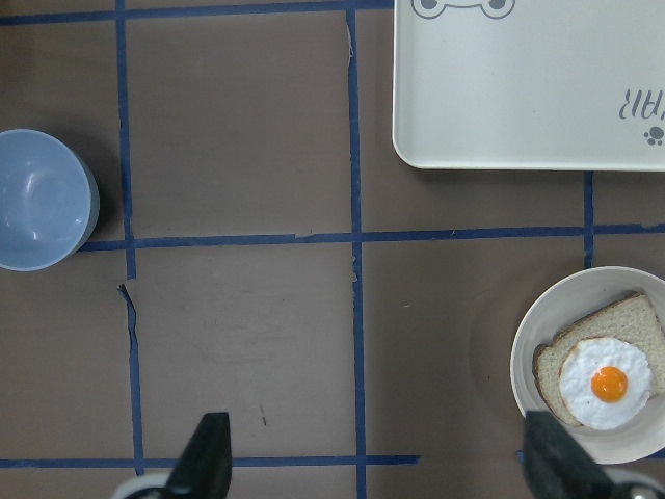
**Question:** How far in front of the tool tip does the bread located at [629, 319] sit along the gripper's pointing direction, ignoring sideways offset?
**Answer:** 317 mm

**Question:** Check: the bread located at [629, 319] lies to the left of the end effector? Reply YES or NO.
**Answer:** NO

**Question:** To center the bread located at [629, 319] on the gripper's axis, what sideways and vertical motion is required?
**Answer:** right by 282 mm; down by 45 mm

